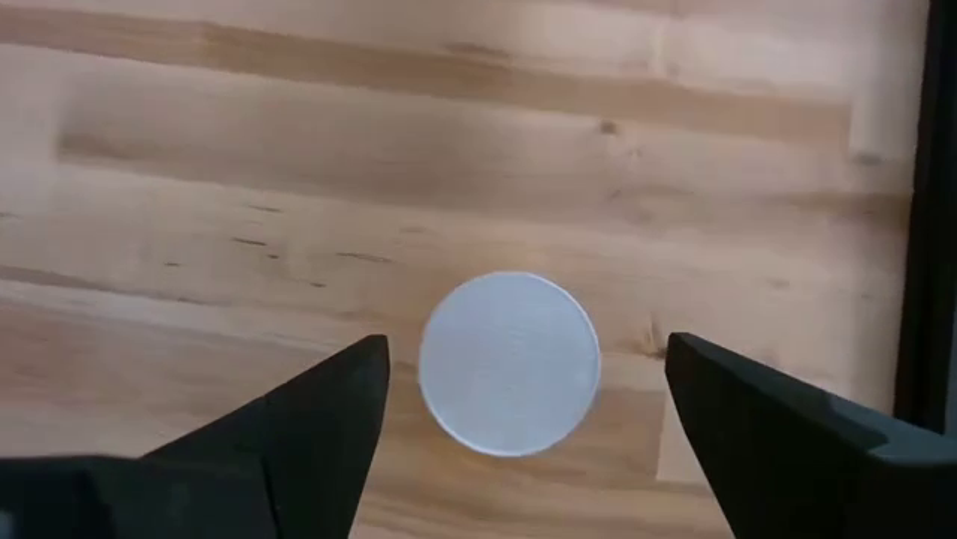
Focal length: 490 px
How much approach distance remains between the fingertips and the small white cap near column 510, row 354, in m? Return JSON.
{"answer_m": 0.007}
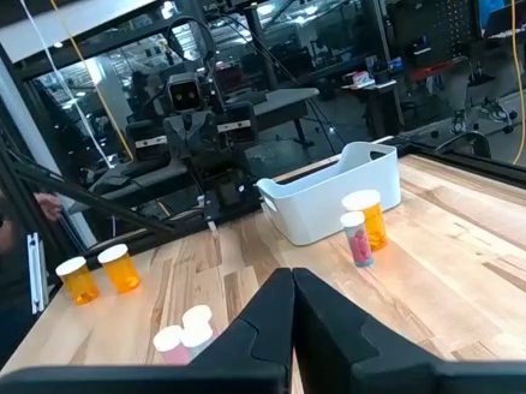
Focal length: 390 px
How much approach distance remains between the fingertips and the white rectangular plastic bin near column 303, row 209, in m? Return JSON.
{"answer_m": 0.397}
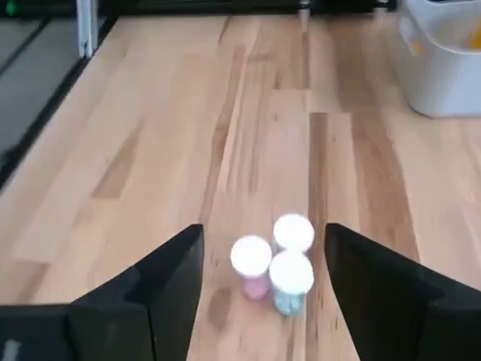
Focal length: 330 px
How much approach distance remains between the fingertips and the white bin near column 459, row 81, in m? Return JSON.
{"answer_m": 0.215}
